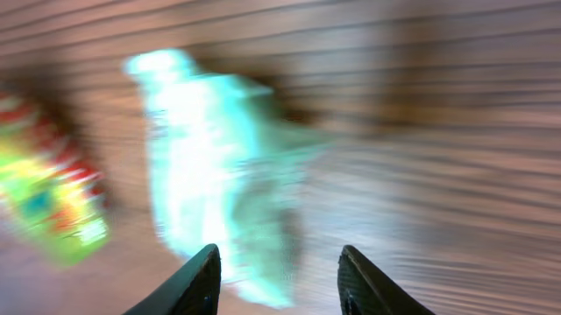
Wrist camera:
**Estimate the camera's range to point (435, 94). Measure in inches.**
4.1 in

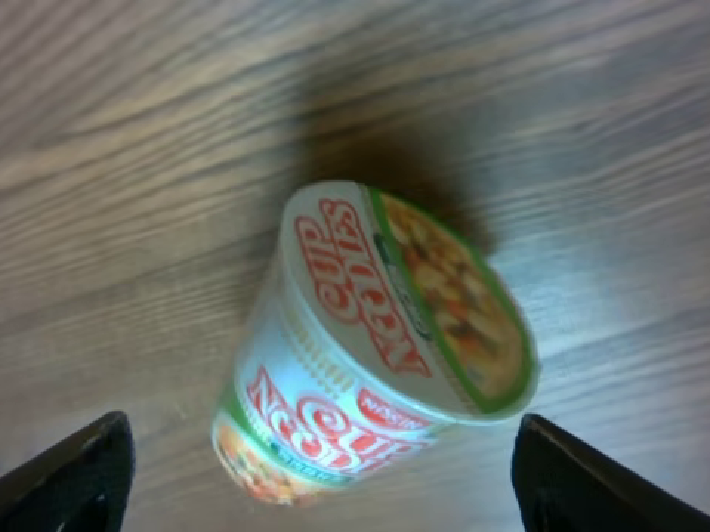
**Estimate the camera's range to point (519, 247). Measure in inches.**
8.0 in

